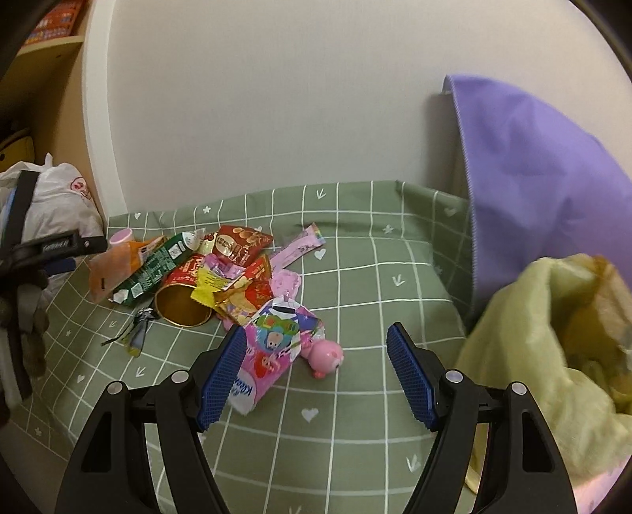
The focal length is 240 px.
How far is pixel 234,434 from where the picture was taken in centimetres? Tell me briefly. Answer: About 17.3 cm.
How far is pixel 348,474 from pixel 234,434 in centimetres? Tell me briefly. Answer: My estimate is 10.6 cm.
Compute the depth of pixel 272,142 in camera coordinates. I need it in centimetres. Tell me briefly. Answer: It's 31.7 cm away.
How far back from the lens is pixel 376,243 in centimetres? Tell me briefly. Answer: Estimated at 31.0 cm.
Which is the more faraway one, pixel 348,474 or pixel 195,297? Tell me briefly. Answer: Pixel 195,297 is farther.
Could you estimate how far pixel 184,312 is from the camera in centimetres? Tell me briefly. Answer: Close to 26.0 cm.
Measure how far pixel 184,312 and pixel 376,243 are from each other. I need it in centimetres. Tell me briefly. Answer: Around 25.6 cm.
